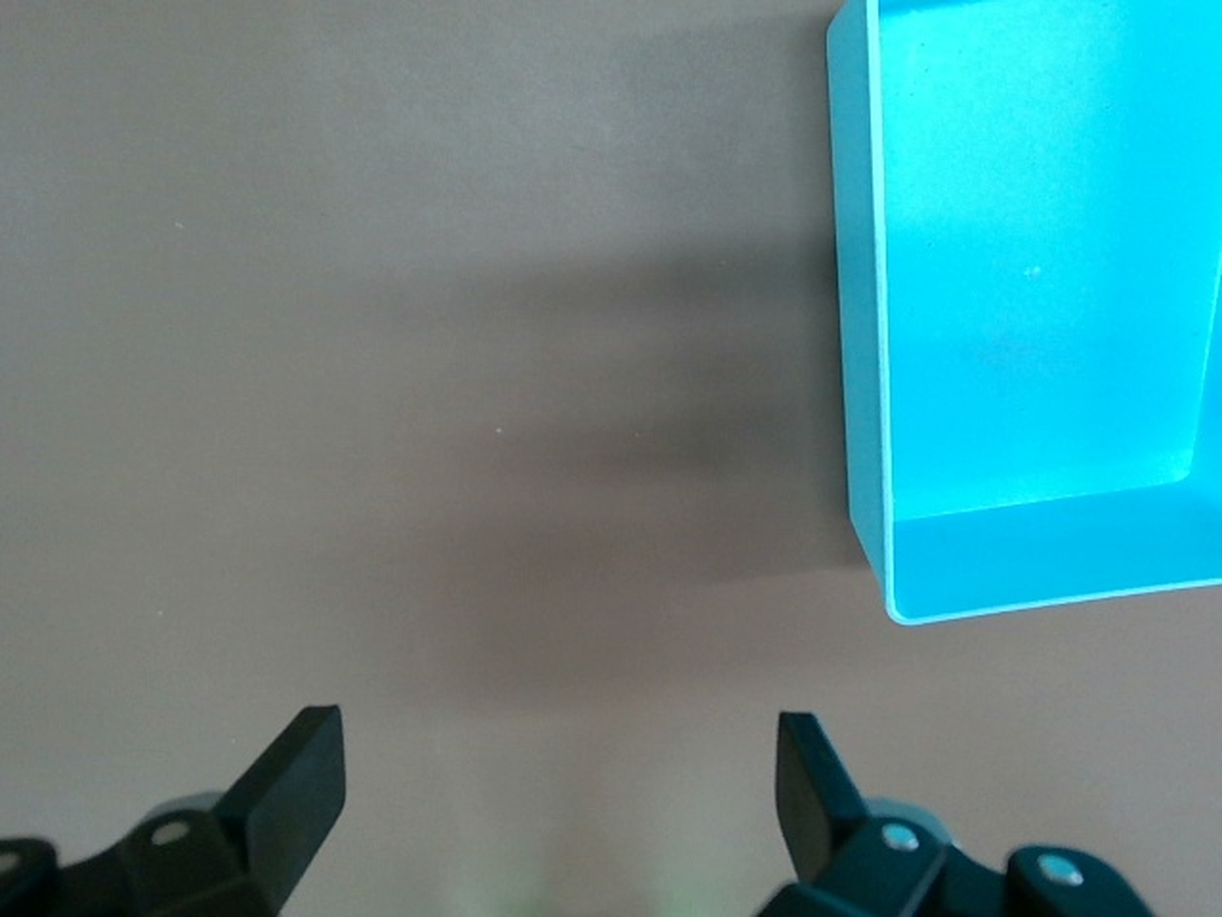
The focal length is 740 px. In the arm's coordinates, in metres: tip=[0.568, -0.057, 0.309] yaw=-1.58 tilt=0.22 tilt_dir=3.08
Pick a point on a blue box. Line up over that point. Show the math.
Blue box: at (1028, 144)
Going straight down, the gripper lands at: (597, 390)
Offset right in the image ~ 0.241 m
Offset up in the image ~ 0.139 m
Image right, in the arm's axes = (cos(yaw), sin(yaw)) = (cos(-1.58), sin(-1.58)) = (-0.009, -1.000)
Image up, in the arm's axes = (-sin(yaw), cos(yaw)) = (1.000, -0.009)
Move = offset right * image right + offset up * image up = 0.241 * (-0.009, -1.000) + 0.139 * (1.000, -0.009) = (0.137, -0.242) m
New position = tip + move = (0.568, -0.057) + (0.137, -0.242) = (0.705, -0.299) m
Distance to move = sqrt(0.137**2 + (-0.242)**2) = 0.278 m
Lined up already (within 0.02 m)? 0.278 >= 0.02, so no
